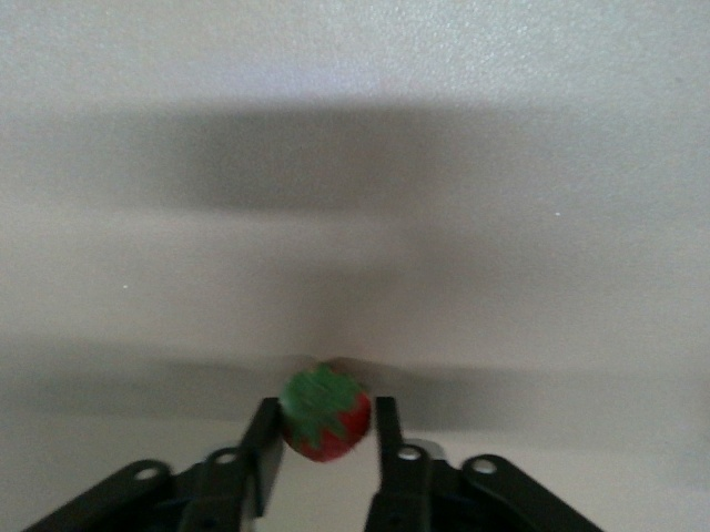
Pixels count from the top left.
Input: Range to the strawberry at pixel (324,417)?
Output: Around 13.8 cm
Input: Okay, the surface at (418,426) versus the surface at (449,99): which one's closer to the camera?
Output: The surface at (449,99)
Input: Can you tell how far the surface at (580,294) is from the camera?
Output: Around 13.8 cm
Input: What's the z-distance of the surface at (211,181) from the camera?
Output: Around 13.6 cm
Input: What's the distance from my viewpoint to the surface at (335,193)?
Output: Around 13.3 cm
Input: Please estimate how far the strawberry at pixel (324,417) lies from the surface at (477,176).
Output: Around 8.9 cm
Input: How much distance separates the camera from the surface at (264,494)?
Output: Around 13.1 cm
